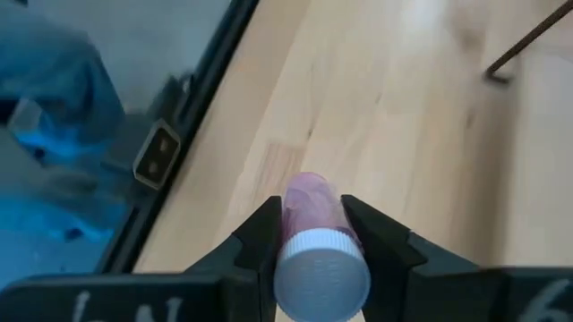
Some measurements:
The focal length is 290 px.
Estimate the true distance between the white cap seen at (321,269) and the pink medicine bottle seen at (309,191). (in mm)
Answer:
41 millimetres
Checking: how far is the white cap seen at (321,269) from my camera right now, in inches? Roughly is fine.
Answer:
3 inches
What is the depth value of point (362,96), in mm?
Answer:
278 millimetres
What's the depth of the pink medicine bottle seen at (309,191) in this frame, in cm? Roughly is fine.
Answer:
11 centimetres
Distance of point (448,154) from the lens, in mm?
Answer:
263 millimetres
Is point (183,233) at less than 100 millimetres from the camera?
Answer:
No
